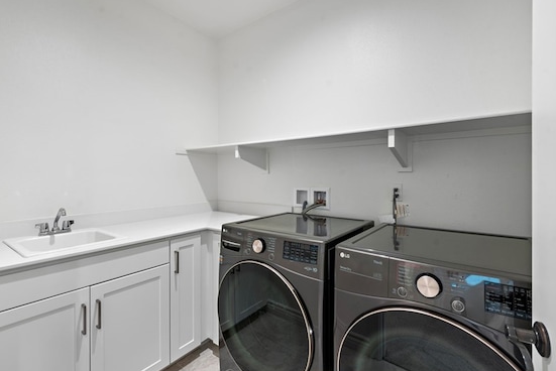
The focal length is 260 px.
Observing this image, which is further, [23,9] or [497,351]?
[23,9]

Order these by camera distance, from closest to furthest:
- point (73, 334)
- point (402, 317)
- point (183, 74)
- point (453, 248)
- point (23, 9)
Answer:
point (402, 317), point (453, 248), point (73, 334), point (23, 9), point (183, 74)

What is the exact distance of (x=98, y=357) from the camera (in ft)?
4.34

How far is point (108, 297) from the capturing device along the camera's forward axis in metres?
1.35

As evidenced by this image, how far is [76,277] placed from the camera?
1.24 meters

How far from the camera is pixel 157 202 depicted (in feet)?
7.06

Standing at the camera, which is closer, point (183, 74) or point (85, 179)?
point (85, 179)

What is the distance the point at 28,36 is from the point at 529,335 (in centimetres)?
252

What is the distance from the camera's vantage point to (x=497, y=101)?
4.07 feet

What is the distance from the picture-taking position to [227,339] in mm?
1439

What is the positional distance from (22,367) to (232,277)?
2.96ft

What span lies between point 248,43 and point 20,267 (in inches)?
85.7

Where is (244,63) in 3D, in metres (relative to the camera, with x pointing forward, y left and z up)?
(2.34, 0.30, 1.14)

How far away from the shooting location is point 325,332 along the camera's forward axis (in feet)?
3.50

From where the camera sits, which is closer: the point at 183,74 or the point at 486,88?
the point at 486,88

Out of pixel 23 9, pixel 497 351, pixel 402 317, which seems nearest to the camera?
pixel 497 351

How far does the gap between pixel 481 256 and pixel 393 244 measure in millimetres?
294

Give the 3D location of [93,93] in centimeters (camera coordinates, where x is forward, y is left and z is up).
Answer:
(178, 127, 64)

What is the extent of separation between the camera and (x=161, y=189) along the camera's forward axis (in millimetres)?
2176

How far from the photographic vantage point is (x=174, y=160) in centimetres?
226

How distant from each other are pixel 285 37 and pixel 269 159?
100cm

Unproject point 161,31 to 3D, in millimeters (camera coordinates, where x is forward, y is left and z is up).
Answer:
(2130, 971, 1298)

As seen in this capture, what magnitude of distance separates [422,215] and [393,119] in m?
0.60
